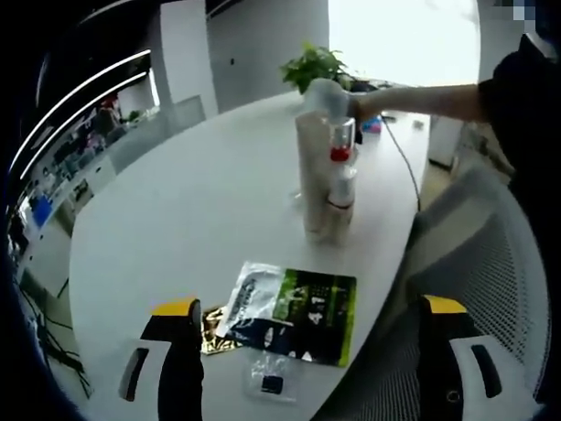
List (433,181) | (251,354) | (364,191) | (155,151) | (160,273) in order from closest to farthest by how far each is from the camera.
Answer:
(251,354), (160,273), (364,191), (155,151), (433,181)

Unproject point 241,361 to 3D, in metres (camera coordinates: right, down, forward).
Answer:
(-0.052, 0.172, 0.172)

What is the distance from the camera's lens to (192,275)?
27.0 cm

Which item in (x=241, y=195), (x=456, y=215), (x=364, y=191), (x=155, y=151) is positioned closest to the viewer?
(x=456, y=215)

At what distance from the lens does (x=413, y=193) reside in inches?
13.11

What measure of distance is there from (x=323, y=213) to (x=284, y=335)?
0.157 metres

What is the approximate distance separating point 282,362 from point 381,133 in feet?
2.319

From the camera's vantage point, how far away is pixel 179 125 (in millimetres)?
1626

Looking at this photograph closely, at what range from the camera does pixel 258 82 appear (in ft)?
7.755

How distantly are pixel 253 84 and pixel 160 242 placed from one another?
2833 mm

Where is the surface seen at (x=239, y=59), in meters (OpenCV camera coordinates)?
(-0.684, -2.226, 2.176)

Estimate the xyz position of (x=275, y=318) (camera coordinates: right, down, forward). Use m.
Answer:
(-0.008, 0.128, 0.207)

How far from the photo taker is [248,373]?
0.159 m

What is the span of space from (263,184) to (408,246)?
314mm

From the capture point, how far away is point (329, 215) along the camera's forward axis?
0.793 feet

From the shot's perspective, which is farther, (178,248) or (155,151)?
(155,151)

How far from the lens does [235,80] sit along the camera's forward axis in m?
2.457

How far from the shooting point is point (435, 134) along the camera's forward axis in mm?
1480

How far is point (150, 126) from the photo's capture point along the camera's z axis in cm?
95.5

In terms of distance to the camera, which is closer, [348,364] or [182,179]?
[348,364]

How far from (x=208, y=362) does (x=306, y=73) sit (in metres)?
1.059

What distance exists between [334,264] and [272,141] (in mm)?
467

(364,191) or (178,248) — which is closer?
(178,248)
